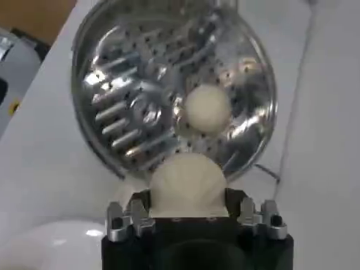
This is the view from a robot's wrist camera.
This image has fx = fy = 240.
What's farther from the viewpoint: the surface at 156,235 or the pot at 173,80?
the pot at 173,80

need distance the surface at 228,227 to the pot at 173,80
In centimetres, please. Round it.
30 centimetres

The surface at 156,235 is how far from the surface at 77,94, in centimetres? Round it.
25 centimetres

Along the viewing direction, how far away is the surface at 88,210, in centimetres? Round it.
45 centimetres

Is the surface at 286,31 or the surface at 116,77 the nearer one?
the surface at 116,77

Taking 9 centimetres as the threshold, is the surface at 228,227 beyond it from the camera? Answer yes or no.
yes

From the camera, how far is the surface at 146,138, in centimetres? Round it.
36 centimetres

